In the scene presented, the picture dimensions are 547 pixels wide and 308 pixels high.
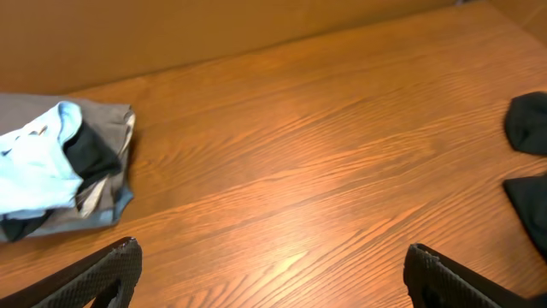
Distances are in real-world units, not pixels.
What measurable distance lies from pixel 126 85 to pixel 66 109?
0.218 m

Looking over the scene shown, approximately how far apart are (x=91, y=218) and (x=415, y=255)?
517 mm

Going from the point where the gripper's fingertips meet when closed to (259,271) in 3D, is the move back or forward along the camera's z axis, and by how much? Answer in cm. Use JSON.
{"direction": "forward", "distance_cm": 38.1}

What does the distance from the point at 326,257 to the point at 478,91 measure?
595 millimetres

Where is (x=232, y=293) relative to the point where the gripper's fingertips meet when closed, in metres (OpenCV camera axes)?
(-0.068, 0.197, 0.363)

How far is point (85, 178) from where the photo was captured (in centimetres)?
43.4

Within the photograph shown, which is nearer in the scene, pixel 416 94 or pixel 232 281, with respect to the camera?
pixel 232 281

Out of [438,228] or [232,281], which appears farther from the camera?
[438,228]

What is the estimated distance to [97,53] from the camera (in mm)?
605

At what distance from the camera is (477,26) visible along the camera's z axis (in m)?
0.852

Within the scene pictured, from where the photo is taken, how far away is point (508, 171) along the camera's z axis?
0.593 meters

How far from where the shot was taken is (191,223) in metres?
0.514

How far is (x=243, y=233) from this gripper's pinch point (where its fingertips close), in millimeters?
431

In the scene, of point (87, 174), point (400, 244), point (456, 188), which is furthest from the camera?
point (456, 188)

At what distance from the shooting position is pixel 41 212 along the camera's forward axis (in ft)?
1.336

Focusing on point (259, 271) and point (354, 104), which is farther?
point (354, 104)

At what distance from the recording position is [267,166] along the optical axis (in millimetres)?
581

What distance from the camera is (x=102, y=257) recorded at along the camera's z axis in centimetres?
7.6

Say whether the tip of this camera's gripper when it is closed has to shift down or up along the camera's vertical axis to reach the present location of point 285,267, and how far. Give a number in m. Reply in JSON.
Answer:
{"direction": "down", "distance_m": 0.162}

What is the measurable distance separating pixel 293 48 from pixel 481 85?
1.662 feet

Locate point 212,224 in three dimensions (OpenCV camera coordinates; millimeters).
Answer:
(-115, 129, 515)

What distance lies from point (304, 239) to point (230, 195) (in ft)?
0.542

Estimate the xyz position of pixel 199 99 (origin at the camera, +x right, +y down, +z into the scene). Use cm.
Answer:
(-17.9, -13.2, 66.5)

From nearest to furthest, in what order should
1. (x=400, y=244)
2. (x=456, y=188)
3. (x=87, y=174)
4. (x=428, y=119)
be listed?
(x=87, y=174) < (x=400, y=244) < (x=456, y=188) < (x=428, y=119)

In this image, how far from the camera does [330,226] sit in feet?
1.708

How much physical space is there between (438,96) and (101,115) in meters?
0.768

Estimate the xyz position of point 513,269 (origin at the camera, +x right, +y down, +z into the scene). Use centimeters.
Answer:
(42.6, 20.6, 49.1)
